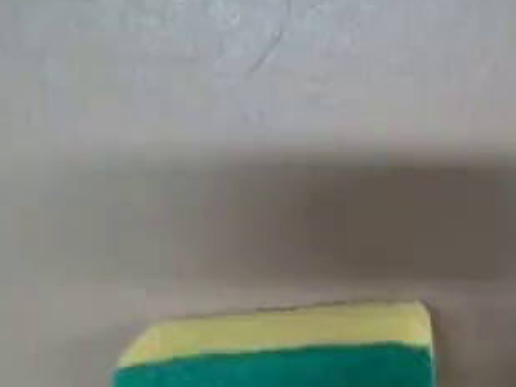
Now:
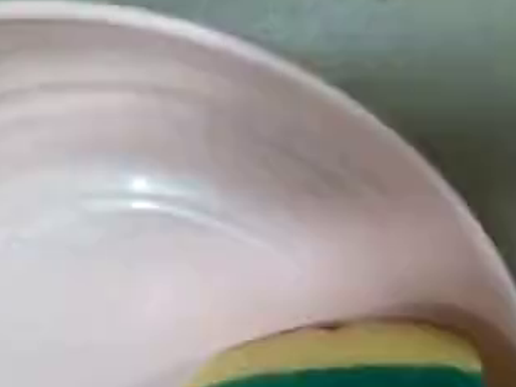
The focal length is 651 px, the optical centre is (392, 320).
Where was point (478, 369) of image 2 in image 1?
moved
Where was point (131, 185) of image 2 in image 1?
out of view
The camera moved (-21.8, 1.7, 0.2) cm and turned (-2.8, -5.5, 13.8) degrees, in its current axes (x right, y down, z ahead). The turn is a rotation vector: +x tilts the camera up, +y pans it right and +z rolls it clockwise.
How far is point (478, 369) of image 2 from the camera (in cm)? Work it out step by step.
Match in image 1: it moved, so can't triangulate
Depth by eye: about 13.4 cm
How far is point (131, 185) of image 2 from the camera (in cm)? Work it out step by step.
Match in image 1: out of view, so can't triangulate
Depth by eye: about 14.5 cm
